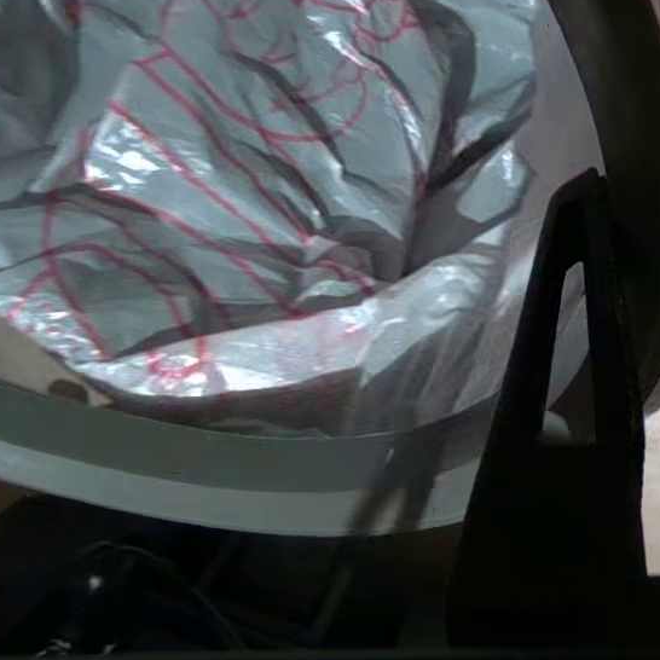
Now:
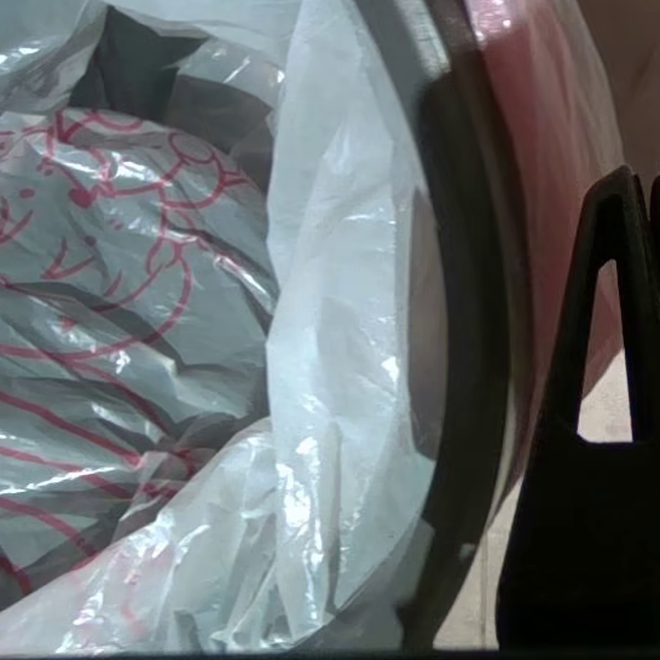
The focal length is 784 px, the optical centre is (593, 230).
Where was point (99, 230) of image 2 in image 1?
[302, 31]
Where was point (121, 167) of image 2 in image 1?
out of view
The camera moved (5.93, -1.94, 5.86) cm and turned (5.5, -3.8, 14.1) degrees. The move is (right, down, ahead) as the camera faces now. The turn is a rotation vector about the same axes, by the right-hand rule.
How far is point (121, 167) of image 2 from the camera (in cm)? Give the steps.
In image 1: out of view, so can't triangulate
Depth by eye ≈ 25.7 cm
